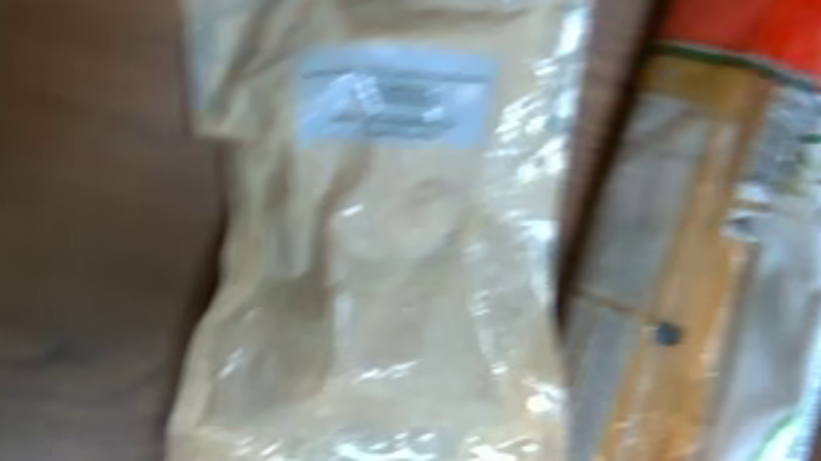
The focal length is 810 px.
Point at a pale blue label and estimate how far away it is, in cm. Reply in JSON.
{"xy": [388, 92], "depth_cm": 27.9}
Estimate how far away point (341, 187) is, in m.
0.285
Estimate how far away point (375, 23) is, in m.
0.280
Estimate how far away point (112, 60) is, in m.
0.291
